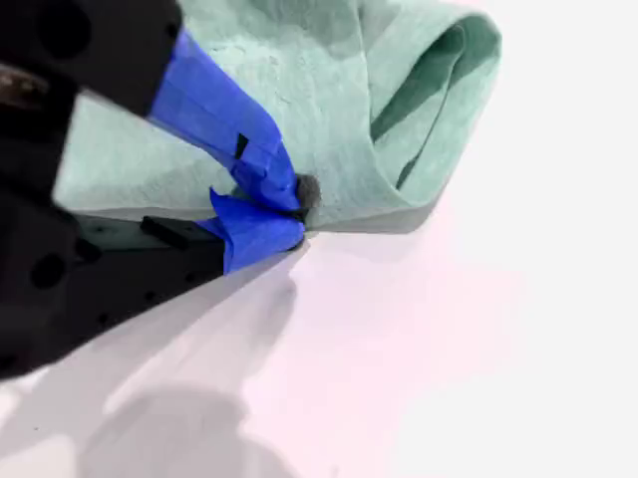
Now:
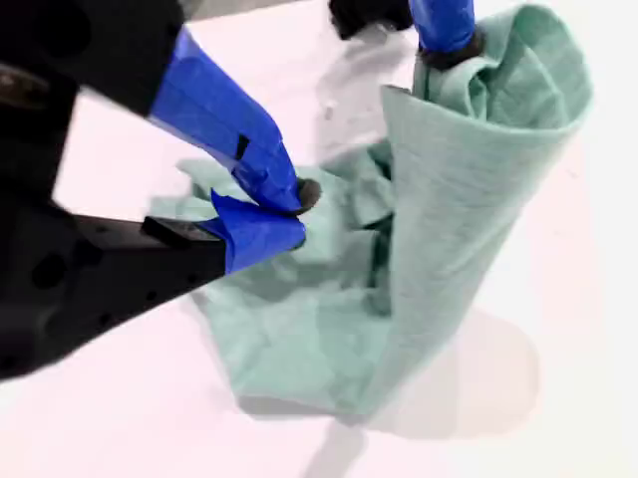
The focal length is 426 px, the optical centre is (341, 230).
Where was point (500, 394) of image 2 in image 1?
[317, 273]
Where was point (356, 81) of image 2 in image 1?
out of view
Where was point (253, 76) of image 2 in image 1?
out of view
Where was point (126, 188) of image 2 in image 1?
out of view
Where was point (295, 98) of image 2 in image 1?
out of view
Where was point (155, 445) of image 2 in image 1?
out of view
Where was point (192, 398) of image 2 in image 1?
out of view
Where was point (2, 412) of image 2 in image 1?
out of view
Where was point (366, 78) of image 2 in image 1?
out of view
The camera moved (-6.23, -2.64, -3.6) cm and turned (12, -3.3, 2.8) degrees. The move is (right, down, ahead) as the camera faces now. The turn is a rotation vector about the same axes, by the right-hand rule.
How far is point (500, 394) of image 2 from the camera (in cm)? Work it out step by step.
Match in image 1: (317, 273)
Lens distortion: too large to triangulate
Depth by eye ≈ 17.5 cm
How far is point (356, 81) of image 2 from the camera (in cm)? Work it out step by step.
Match in image 1: out of view, so can't triangulate
Depth by eye ≈ 34.1 cm
